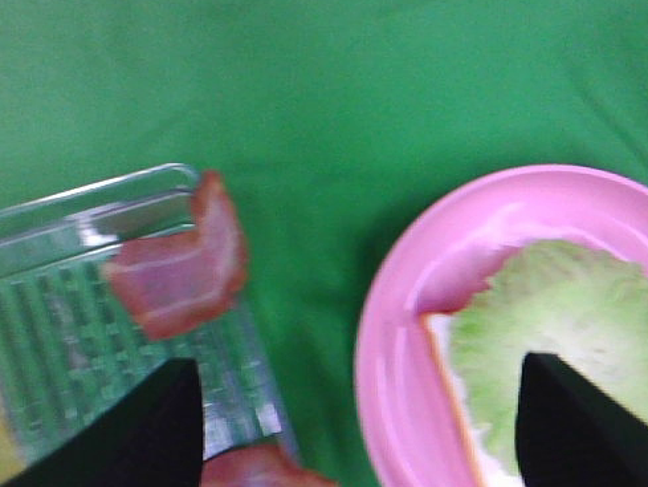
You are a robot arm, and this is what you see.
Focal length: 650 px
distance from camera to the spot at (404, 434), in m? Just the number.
0.309
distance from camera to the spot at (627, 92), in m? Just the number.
0.363
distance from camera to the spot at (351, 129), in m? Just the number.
0.342
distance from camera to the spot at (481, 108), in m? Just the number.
0.352
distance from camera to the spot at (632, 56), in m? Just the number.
0.367
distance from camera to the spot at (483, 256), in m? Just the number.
0.333
